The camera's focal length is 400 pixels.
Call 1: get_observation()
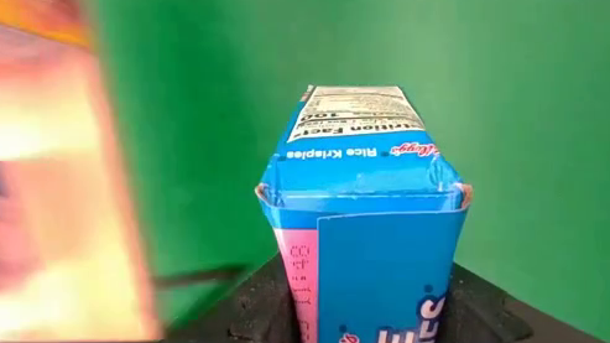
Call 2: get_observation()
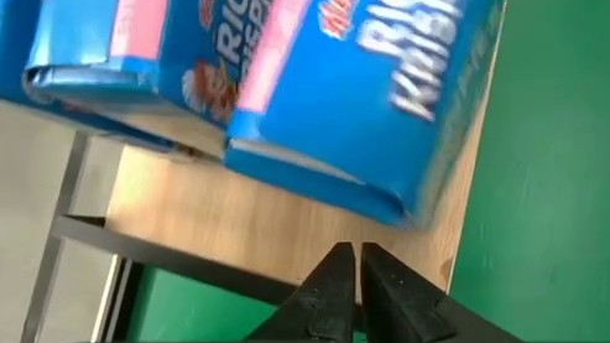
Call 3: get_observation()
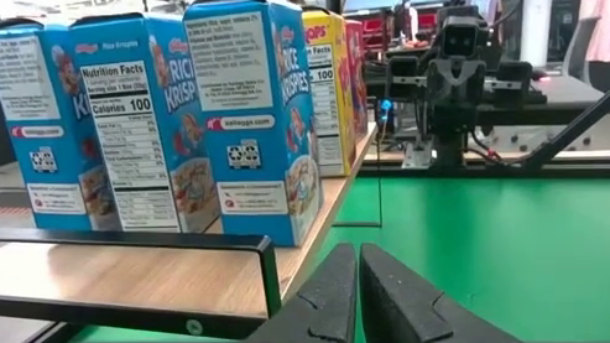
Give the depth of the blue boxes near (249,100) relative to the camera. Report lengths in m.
Its depth is about 0.184 m.
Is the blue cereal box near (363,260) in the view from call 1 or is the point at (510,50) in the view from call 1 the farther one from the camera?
The point at (510,50) in the view from call 1 is further away.
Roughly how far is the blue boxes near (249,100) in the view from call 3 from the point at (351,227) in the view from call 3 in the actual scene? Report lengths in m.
I'd say 0.406 m.
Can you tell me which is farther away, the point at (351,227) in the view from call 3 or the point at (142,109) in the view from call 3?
The point at (351,227) in the view from call 3 is more distant.
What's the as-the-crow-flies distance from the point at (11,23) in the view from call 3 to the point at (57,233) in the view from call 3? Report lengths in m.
Around 0.113 m.
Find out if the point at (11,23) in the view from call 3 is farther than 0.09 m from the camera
yes
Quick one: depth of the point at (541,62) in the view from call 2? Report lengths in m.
Roughly 0.302 m from the viewpoint.
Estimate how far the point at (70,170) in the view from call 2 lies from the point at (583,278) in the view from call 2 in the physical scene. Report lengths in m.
Somewhere around 1.701 m.
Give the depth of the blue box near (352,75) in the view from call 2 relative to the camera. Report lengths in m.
I'd say 0.076 m.
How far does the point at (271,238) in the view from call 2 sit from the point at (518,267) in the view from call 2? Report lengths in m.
~0.195 m
